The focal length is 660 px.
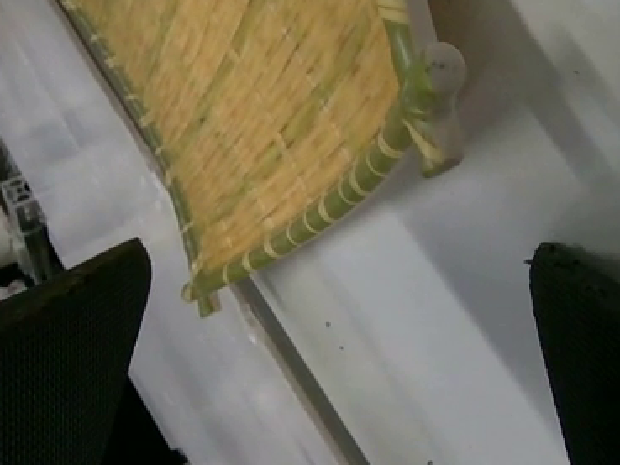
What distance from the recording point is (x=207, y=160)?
271mm

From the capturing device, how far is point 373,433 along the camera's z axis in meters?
0.291

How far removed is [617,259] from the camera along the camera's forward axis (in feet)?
0.421

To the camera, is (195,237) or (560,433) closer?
(560,433)

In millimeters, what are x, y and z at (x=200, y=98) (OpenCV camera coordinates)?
(-41, -51, 251)

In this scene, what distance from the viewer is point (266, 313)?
32.4 cm

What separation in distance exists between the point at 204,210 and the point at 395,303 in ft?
0.353

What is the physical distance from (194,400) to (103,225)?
0.532 feet

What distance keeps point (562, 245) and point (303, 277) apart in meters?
0.144

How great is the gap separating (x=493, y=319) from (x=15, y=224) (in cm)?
72.9

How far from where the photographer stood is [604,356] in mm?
102

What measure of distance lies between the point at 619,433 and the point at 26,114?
1.934 ft

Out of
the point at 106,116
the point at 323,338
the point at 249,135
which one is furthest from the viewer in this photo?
the point at 106,116

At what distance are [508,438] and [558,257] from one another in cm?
8.8

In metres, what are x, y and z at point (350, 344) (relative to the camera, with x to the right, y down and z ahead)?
(0.016, 0.044, 0.263)

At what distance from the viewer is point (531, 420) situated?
0.183 m

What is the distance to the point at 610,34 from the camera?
4.11 inches

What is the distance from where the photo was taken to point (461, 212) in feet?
0.535

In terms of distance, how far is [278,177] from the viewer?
225 mm

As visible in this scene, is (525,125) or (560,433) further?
(560,433)

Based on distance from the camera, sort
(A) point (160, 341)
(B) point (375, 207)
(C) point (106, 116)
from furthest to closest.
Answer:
(A) point (160, 341)
(C) point (106, 116)
(B) point (375, 207)

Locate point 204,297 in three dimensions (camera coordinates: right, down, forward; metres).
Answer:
(-0.045, 0.028, 0.294)
